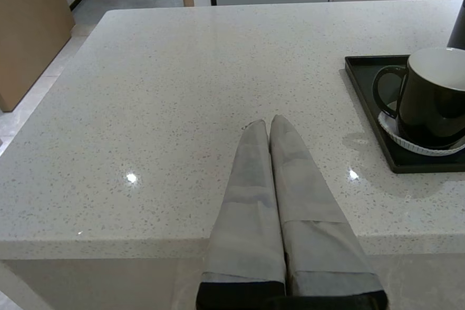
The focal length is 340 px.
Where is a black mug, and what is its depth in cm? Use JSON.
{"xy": [438, 108], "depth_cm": 31.9}
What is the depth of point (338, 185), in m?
0.334
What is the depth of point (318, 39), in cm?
59.4
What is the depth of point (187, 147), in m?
0.380
